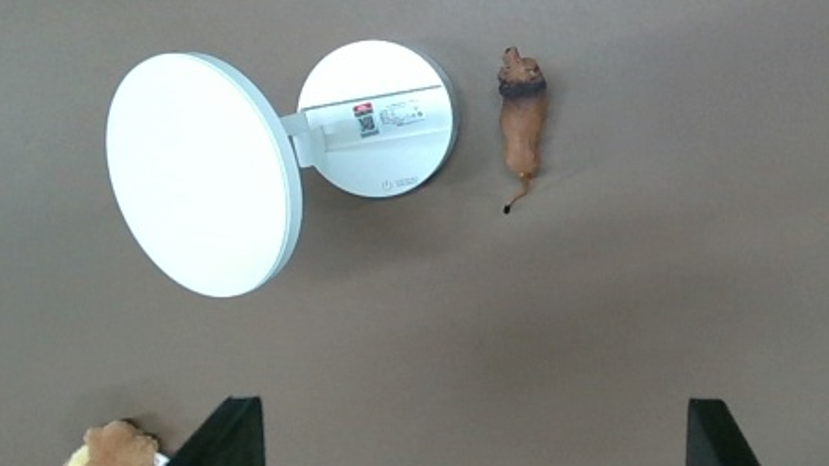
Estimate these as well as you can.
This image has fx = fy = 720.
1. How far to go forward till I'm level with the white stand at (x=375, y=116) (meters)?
approximately 0.382 m
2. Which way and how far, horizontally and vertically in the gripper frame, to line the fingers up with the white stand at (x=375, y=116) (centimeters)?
left 10.1 cm; up 5.0 cm
